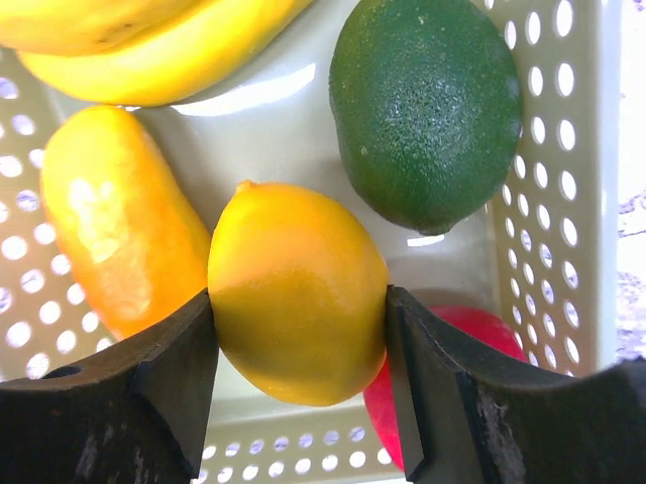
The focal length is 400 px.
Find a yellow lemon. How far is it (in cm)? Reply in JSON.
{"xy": [298, 292], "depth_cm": 11.8}
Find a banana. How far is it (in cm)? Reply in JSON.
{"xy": [152, 41], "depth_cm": 13.3}
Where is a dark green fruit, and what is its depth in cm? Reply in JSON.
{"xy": [424, 106], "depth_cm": 11.6}
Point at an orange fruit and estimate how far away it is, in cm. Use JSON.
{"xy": [112, 223], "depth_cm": 15.1}
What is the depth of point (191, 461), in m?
0.101
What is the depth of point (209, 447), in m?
0.237
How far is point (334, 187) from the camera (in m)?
0.191
